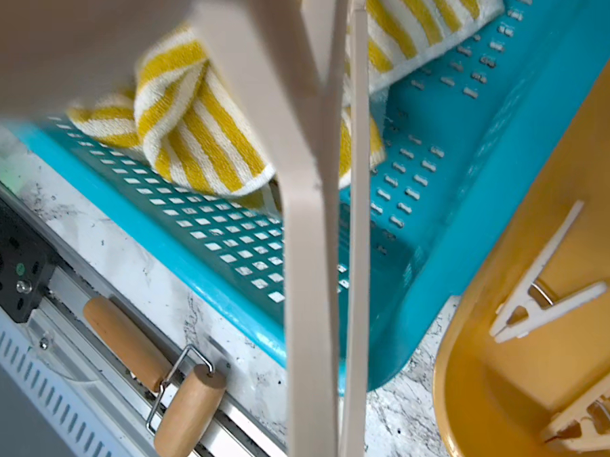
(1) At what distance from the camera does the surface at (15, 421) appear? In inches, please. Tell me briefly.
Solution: Maybe 16.2 in.
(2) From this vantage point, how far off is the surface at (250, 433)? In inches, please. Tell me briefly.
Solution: About 12.3 in.
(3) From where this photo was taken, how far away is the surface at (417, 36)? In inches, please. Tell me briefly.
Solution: Close to 9.7 in.
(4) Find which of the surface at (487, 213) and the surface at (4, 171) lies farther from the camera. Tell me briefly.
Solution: That would be the surface at (4, 171).
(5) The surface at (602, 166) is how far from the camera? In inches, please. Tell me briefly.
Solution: Approximately 9.2 in.
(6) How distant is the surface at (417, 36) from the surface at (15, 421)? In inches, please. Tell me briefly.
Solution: Straight line: 17.5 in.
